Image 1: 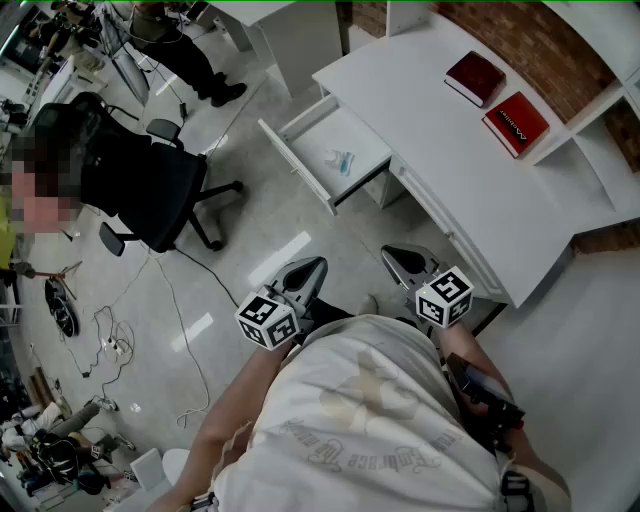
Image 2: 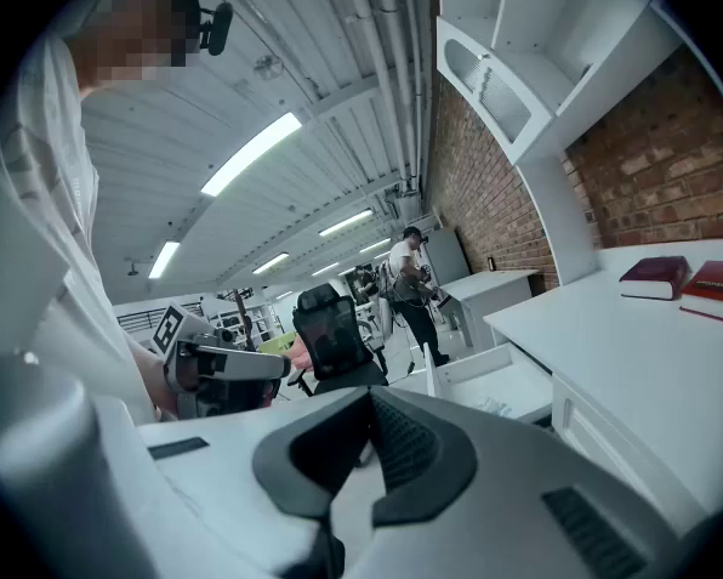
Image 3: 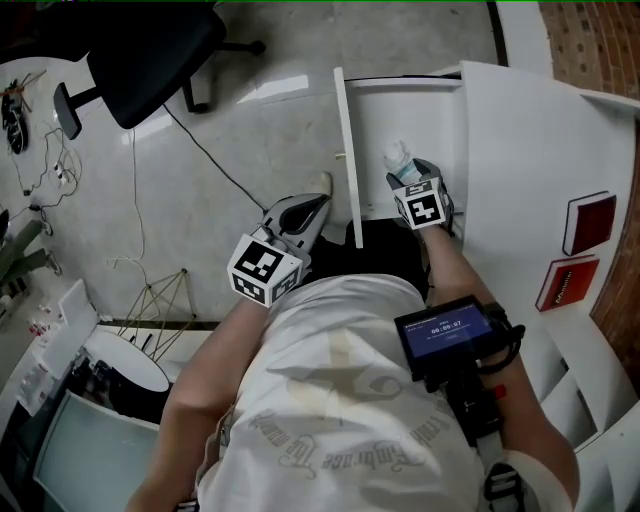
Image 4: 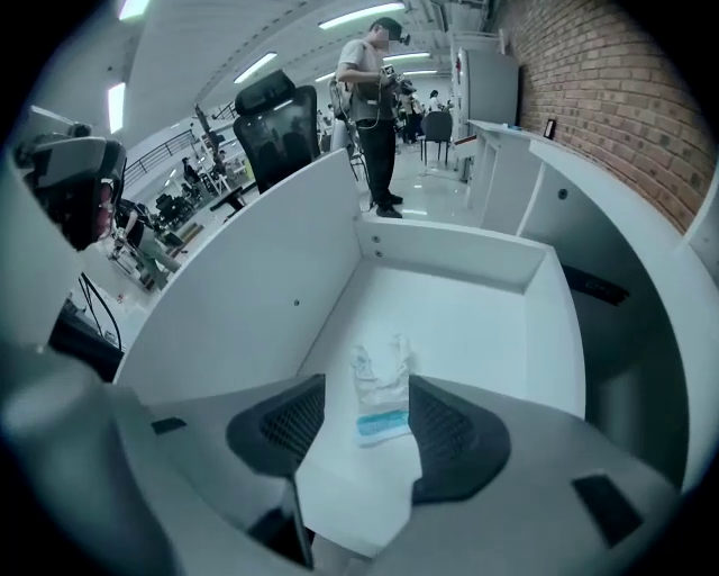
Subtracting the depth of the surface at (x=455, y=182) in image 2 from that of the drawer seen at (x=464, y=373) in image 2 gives -4 feet.
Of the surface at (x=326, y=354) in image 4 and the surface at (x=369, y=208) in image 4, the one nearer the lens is the surface at (x=326, y=354) in image 4.
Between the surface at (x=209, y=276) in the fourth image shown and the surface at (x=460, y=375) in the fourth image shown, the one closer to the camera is the surface at (x=209, y=276) in the fourth image shown.
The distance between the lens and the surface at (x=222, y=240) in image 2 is 9 feet.
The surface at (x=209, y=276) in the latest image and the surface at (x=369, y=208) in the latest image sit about 6 feet from each other.
